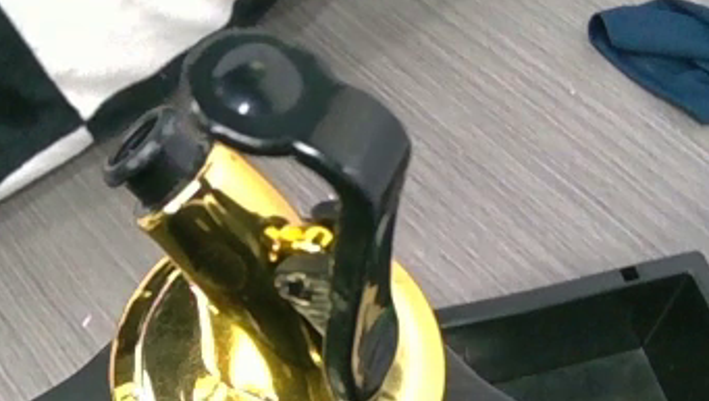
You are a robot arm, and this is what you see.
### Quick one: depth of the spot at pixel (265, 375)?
9 centimeters.

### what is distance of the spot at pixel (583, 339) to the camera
42 centimeters.

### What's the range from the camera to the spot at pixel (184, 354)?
9 centimeters.

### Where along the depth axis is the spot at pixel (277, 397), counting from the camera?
9 centimeters.

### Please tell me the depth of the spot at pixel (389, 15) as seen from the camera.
59 centimeters.

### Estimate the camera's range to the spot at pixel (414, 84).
55 centimeters.

